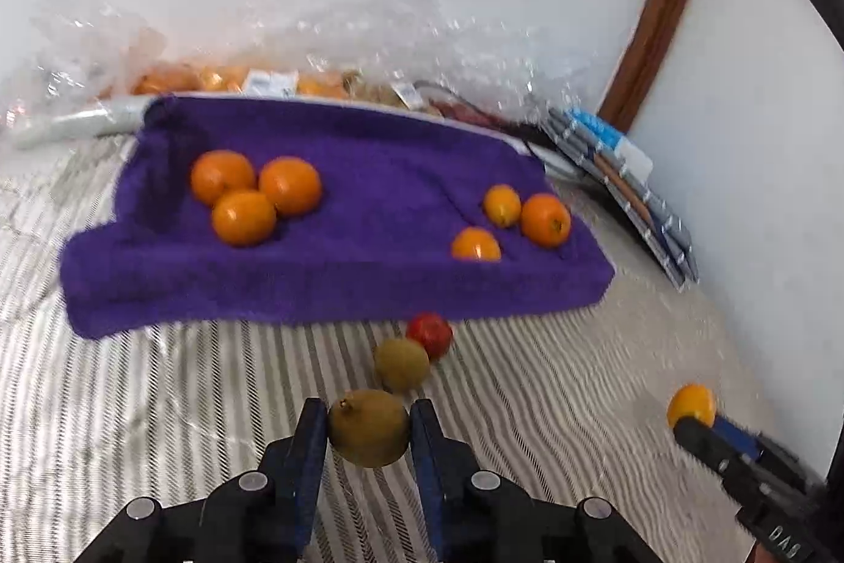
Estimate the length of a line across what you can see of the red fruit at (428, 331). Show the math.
Physical span ≈ 2.4 cm
Edges: (415, 318), (448, 350)
Span in the image = sqrt((448 - 415)^2 + (350 - 318)^2) = 46 px
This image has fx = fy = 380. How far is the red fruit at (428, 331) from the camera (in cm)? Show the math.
Distance from the camera = focal length * physical span / span in the image = 380 * 2.4 / 46 = 19.8 cm
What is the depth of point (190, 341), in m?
0.168
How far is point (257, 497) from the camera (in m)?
0.073
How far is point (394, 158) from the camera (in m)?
0.321
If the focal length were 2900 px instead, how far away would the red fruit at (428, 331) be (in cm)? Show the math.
Distance from the camera = focal length * physical span / span in the image = 2900 * 2.4 / 46 = 151.3 cm
